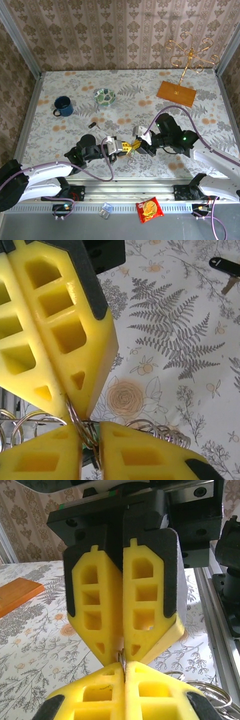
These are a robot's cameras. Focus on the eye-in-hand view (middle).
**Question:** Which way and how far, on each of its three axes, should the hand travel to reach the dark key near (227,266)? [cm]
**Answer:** right: 19.0 centimetres, up: 2.3 centimetres and forward: 26.9 centimetres

